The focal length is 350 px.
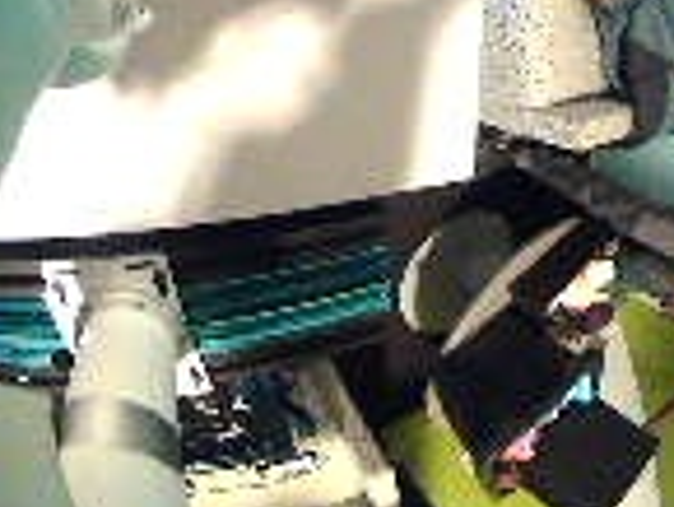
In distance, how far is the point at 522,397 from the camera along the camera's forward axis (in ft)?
2.514

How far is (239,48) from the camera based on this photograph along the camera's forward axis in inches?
8.77

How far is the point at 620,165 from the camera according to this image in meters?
1.540

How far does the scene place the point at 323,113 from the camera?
268 mm

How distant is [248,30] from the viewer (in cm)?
21.7

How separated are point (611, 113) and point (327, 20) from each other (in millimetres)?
821

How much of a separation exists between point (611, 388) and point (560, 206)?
0.922 meters

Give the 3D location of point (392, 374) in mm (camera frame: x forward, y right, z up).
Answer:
(1742, 247, -597)

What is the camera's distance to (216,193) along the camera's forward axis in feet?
0.904

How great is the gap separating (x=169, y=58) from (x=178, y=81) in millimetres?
18

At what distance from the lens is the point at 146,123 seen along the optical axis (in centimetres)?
23.3

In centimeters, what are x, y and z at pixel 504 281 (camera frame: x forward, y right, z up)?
(94.0, 45.8, -10.2)

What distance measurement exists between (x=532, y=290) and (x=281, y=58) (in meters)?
0.909

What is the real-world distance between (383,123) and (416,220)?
42.68 inches

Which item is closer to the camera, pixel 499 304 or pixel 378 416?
pixel 499 304

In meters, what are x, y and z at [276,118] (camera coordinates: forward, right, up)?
(0.259, -0.050, 0.101)

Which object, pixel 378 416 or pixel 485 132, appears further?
pixel 378 416

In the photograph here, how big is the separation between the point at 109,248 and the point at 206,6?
0.237 metres

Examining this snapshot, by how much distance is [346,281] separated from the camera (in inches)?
16.37

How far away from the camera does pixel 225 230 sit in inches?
13.29

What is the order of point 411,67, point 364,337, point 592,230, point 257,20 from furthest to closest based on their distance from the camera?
point 592,230 > point 364,337 > point 411,67 > point 257,20

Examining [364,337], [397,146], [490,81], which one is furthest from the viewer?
[490,81]

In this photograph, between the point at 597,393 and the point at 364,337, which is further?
the point at 597,393
